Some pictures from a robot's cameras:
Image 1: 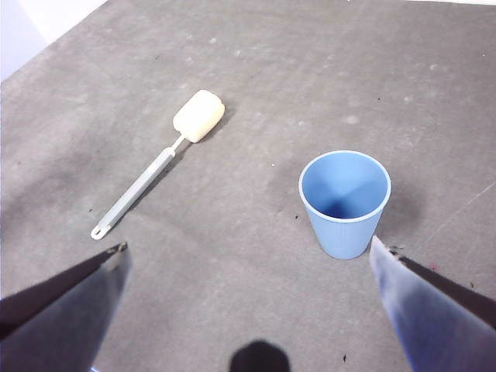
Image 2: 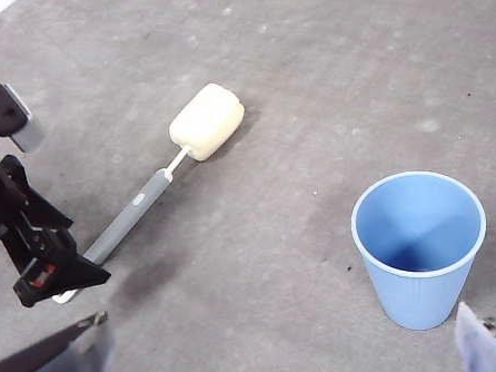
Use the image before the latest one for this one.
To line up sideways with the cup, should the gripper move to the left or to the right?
Right.
